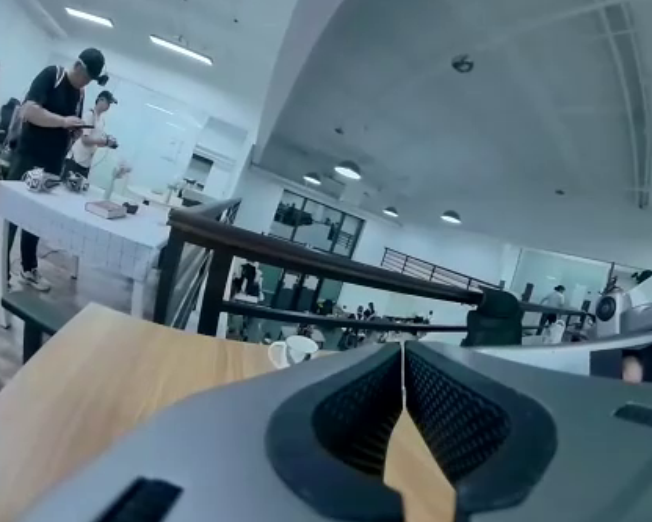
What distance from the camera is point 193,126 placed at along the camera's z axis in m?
4.160

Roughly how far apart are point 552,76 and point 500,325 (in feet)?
9.058

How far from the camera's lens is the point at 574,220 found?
3.365 meters

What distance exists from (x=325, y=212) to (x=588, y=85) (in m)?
6.271

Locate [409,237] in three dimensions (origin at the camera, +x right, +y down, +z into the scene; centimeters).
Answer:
(238.9, -65.9, 651.1)

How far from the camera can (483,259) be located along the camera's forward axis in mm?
5278

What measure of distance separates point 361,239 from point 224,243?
6.472 metres

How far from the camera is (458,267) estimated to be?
5.609 metres

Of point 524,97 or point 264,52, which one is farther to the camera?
point 264,52

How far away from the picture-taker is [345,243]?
6865 mm

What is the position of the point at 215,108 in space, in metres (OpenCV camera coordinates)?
(-2.343, -2.859, 4.164)

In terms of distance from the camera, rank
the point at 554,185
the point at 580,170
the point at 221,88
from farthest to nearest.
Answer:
the point at 221,88 > the point at 554,185 > the point at 580,170

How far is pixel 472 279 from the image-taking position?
5331 mm

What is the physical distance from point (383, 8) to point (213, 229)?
9.055 ft

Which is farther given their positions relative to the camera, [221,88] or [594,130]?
[221,88]

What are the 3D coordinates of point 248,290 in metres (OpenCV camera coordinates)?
(-2.118, 0.819, 6.684)

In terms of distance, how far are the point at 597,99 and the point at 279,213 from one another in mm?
6991

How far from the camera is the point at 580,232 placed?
11.550ft

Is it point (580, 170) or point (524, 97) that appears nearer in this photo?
point (524, 97)

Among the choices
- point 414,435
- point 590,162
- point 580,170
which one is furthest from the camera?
point 580,170

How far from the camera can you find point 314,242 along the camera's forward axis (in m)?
6.800

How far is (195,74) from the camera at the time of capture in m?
3.718

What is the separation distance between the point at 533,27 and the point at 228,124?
5228mm
